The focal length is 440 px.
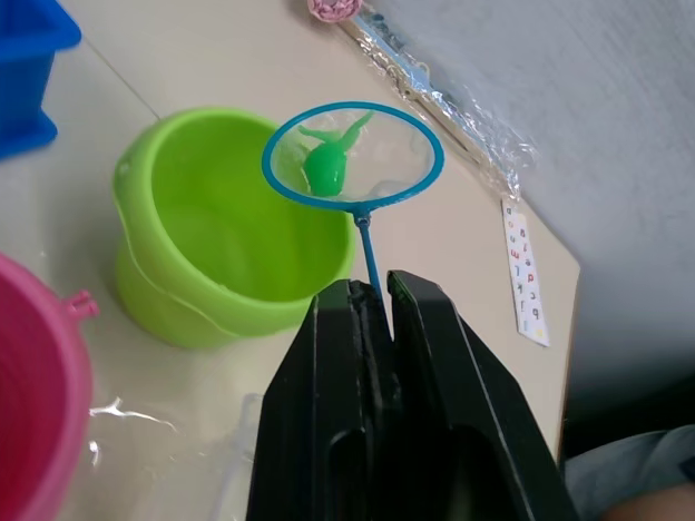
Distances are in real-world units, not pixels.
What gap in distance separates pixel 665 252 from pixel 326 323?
0.775 meters

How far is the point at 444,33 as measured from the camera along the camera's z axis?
59.8 cm

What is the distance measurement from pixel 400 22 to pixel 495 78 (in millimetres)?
152

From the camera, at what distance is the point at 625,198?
642 mm

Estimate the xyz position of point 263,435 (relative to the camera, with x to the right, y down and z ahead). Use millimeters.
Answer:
(-12, 24, 61)

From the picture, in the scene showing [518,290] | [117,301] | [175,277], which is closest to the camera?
[175,277]

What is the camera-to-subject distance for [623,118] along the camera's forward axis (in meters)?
0.578

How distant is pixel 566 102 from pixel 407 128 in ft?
1.643

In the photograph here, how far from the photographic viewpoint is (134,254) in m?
0.184

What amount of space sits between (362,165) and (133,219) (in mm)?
96

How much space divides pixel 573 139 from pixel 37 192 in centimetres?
63.5

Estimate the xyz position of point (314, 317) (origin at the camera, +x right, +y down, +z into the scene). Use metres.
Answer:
(-0.005, 0.009, 0.073)

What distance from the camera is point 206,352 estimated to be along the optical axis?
270mm

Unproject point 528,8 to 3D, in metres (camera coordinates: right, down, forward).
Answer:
(0.227, -0.316, 0.540)

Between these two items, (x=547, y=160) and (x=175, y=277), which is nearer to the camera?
(x=175, y=277)

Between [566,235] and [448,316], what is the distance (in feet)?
2.368

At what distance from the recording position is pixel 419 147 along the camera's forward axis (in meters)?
0.192

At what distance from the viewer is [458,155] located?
585 mm

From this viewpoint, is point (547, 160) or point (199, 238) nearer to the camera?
point (199, 238)

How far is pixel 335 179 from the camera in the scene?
0.186 meters

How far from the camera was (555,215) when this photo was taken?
0.695 m

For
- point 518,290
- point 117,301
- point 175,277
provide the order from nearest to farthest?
point 175,277, point 117,301, point 518,290

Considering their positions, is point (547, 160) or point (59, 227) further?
point (547, 160)
